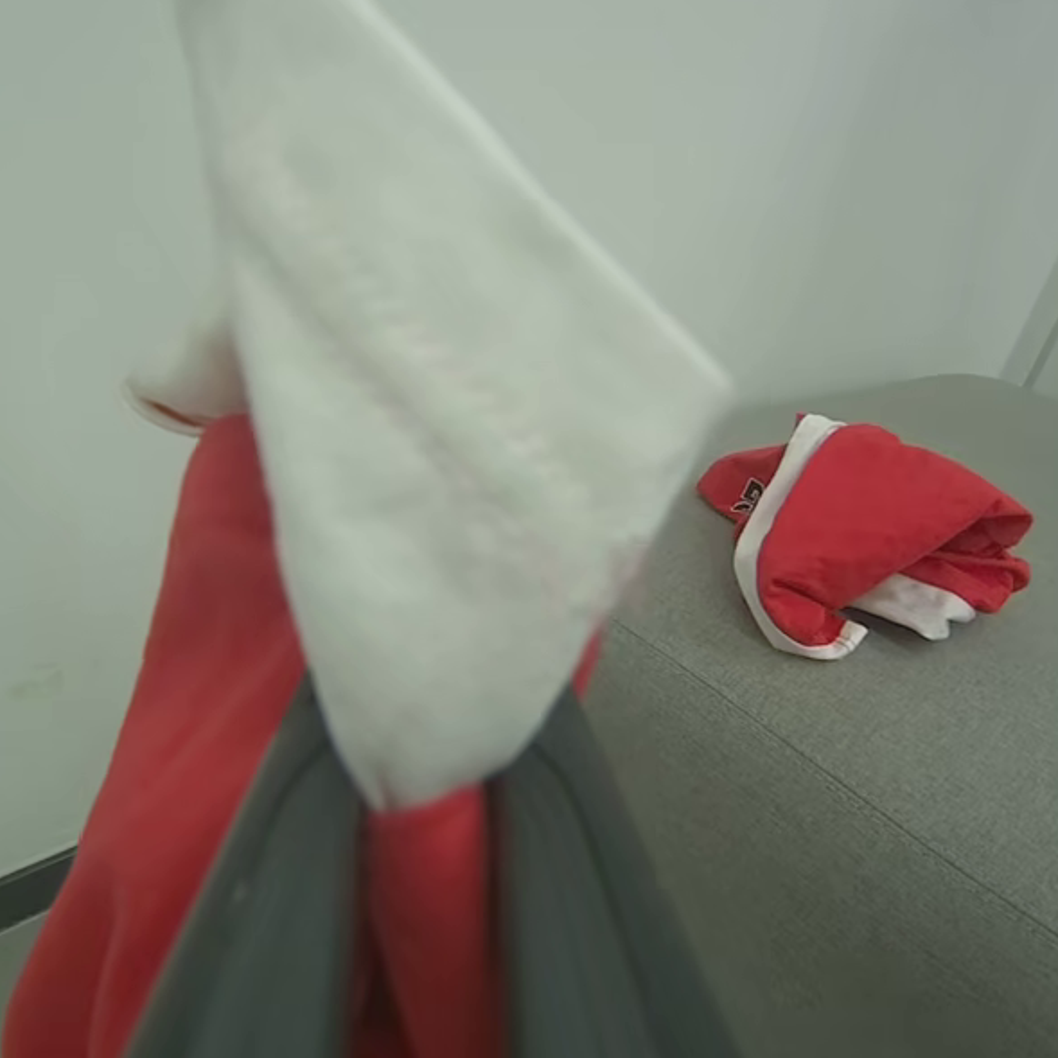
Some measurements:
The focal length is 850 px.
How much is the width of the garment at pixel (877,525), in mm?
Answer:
Roughly 151 millimeters.
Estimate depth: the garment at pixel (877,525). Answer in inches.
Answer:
About 18.6 inches from the camera.
